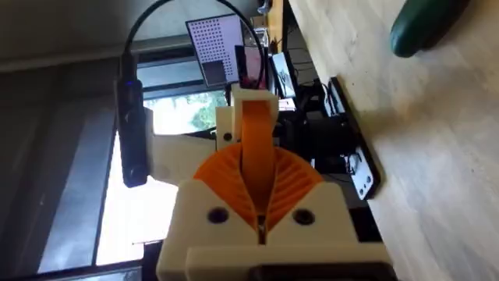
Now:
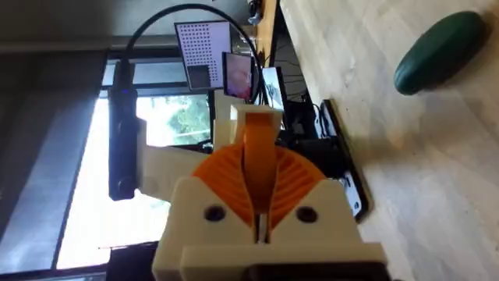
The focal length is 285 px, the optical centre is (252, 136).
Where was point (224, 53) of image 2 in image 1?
[236, 46]
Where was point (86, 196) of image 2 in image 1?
[119, 196]
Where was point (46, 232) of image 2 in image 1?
[86, 231]
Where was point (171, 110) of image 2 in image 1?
[192, 109]
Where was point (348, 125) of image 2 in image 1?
[356, 100]
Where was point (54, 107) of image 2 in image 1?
[82, 114]
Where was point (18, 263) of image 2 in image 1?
[63, 261]
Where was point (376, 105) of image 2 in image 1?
[380, 75]
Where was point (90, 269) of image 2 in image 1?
[126, 264]
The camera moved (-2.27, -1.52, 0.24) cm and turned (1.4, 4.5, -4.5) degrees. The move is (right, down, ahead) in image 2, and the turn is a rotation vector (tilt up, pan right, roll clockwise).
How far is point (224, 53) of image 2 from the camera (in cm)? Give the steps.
Same point in image 1: (236, 46)
Lens distortion: small
Corrected for the turn = (236, 46) rotated by (-1.4, -4.5, 4.5) degrees = (220, 51)
Parallax in x = 220 − 224 = -4 px, too small to triangulate
Depth ≈ 258.0 cm
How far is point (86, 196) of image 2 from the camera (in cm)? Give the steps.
Same point in image 1: (119, 196)
Lens distortion: small
Corrected for the turn = (119, 196) rotated by (-1.4, -4.5, 4.5) degrees = (85, 194)
Parallax in y = 194 − 196 = -2 px, too small to triangulate
Depth ≈ 303.4 cm
